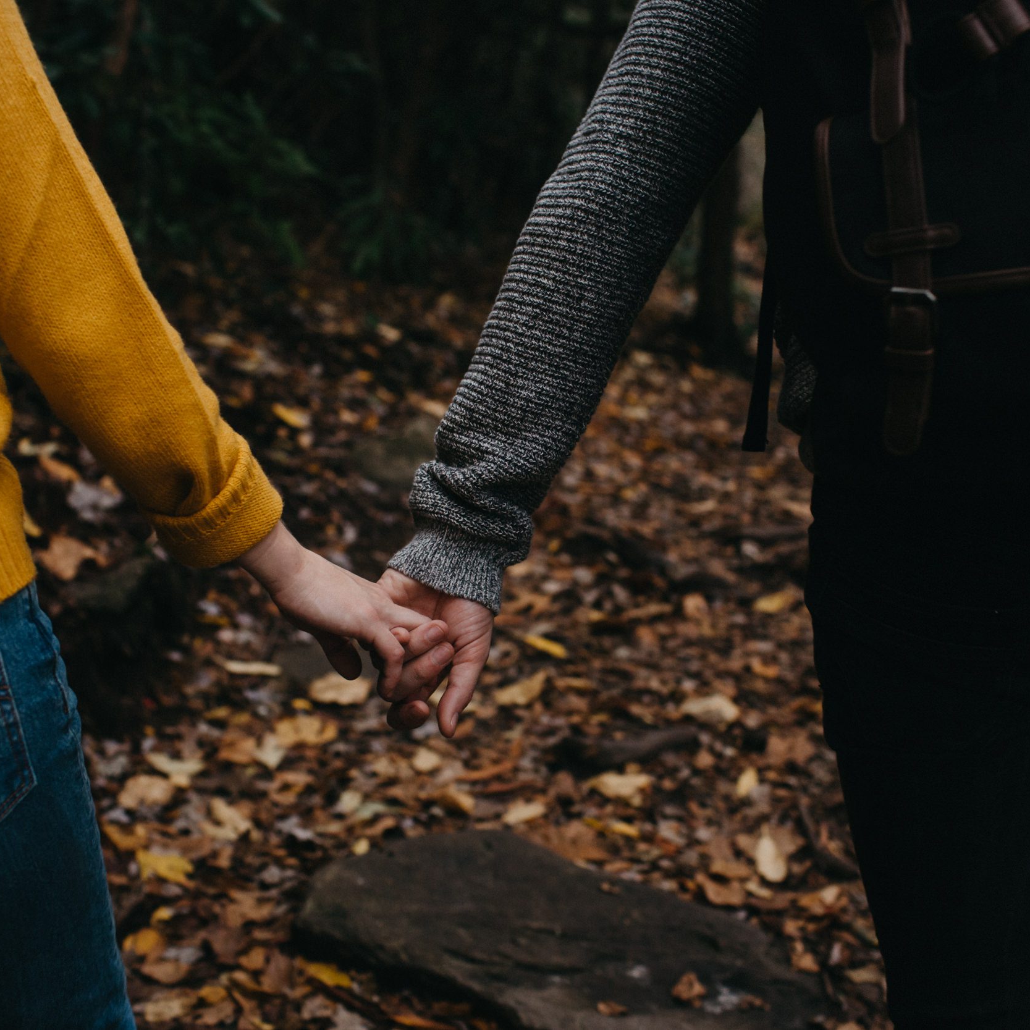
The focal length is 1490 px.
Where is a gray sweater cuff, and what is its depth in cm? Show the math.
Location: (456, 564)
Endpoints: (400, 548), (503, 576)
Apparent size = √((503 - 400)² + (576 - 548)²) = 107 px
True size ≈ 9.5 cm
Depth = focal length · true size / apparent size = 1490 · 9.5 / 107 = 132.3 cm
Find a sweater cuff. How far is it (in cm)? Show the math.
Location: (224, 519)
Endpoints: (170, 556), (274, 487)
Apparent size = √((274 - 170)² + (556 - 487)²) = 125 px
True size ≈ 8.9 cm
Depth = focal length · true size / apparent size = 1490 · 8.9 / 125 = 106.1 cm
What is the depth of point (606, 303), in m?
1.258
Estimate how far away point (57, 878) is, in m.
0.972
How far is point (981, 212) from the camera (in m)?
0.967
